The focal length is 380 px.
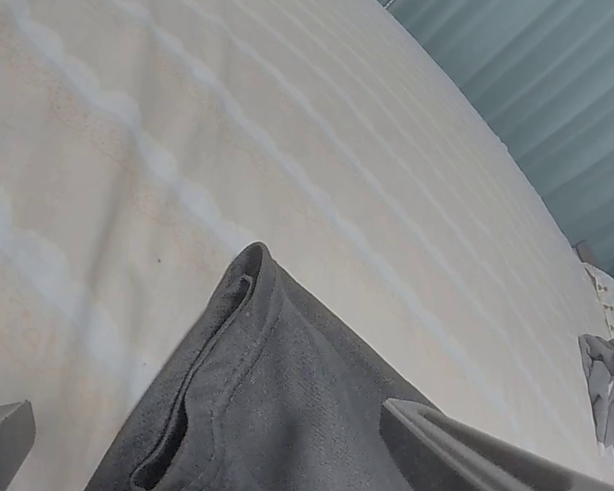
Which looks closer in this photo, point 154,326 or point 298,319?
point 154,326

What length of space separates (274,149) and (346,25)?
43.4cm

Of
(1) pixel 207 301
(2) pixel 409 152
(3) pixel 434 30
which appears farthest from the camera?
(3) pixel 434 30

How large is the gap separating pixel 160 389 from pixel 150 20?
213 millimetres

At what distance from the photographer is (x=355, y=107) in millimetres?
352

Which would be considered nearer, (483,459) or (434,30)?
(483,459)

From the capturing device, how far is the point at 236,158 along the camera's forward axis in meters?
0.19

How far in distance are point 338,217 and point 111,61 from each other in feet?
0.51

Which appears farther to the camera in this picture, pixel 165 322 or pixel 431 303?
pixel 431 303

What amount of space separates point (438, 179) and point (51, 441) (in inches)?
16.58

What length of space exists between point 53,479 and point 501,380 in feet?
1.07

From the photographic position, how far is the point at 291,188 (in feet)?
0.71

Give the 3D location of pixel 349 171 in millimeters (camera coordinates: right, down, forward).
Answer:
(31, -52, 274)

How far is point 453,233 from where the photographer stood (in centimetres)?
36.8

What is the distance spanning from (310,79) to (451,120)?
0.47 m

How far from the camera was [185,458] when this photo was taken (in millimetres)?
100

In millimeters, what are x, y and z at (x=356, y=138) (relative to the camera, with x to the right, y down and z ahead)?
(43, -88, 313)

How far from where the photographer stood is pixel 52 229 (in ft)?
0.35

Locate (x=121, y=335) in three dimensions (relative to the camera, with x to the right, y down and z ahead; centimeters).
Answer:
(-5.9, 3.0, 11.0)

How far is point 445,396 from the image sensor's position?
0.761ft

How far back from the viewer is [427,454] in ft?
0.26

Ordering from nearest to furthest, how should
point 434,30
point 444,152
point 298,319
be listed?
point 298,319 → point 444,152 → point 434,30

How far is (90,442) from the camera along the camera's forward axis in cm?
8.9
